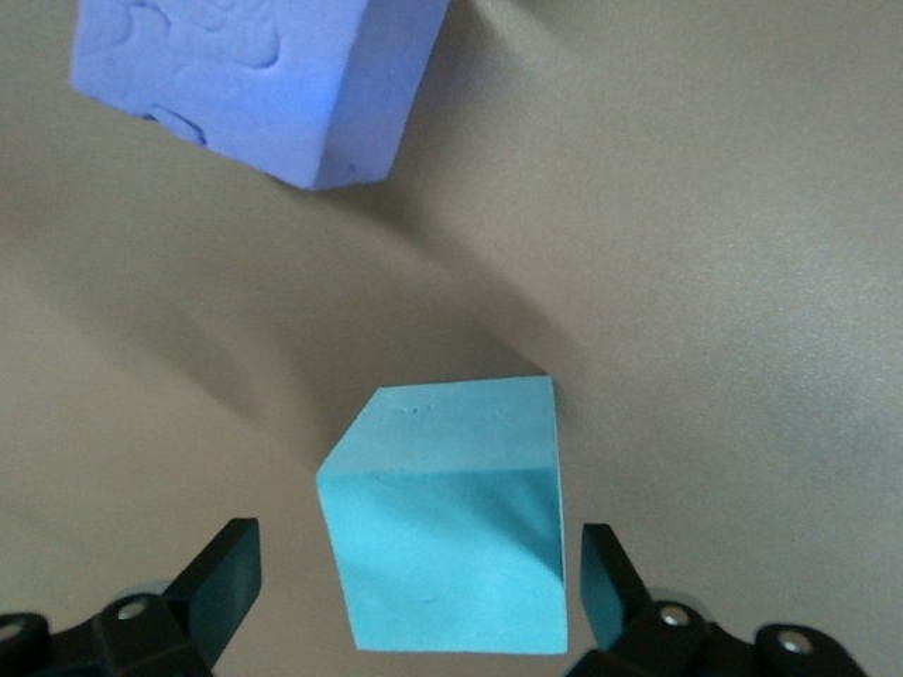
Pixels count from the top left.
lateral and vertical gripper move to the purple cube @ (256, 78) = 3.0 cm to the left; 12.1 cm up.
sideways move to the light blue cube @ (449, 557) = 0.9 cm to the right.
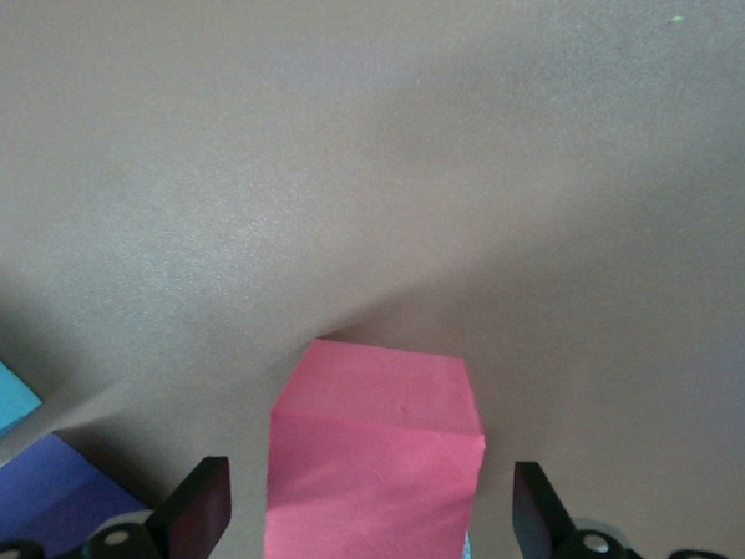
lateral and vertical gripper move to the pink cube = 0.3 cm to the right; 1.6 cm up.
